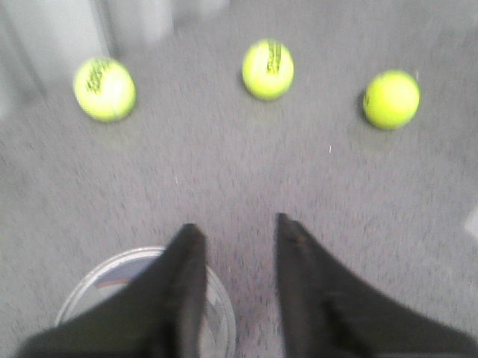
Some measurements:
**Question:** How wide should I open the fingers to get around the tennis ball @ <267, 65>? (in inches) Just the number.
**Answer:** 2.6

